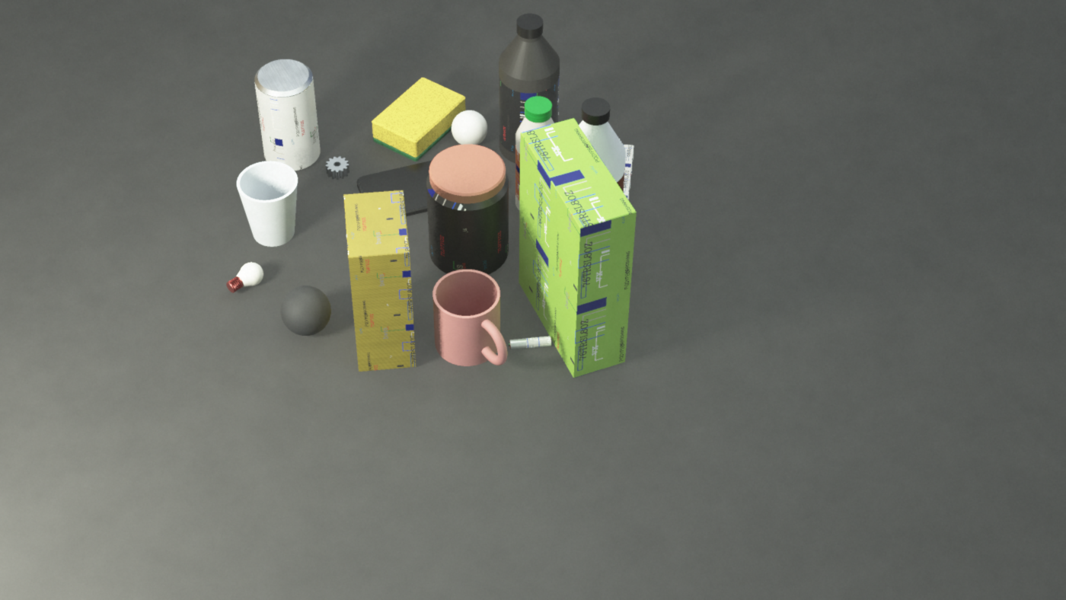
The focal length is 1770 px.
Query: So how far away from us is the bulb at pixel <246, 277> in this picture? Report lengths in centimetres.
Result: 194
Query: Kindly provide the distance between the ball at pixel <469, 128> and the gear at pixel <337, 167>. Report lengths in centimetres.
Result: 16
Query: Now find how far the bulb at pixel <246, 277> is from the spot at pixel <584, 273>. Report lengths in centimetres.
Result: 41
Query: Quick check: how far is the spot at pixel <534, 275> from the mug at pixel <468, 331>? Report lengths in centimetres.
Result: 11
Query: How far away from the viewer does the spot at pixel <584, 273> sit? Report lengths in centimetres.
Result: 176
Query: What distance is the ball at pixel <469, 128> from the camera at? Report lengths in centimetres.
Result: 209
Query: The gear at pixel <337, 167> is less than 400 cm from camera, true?
Result: Yes
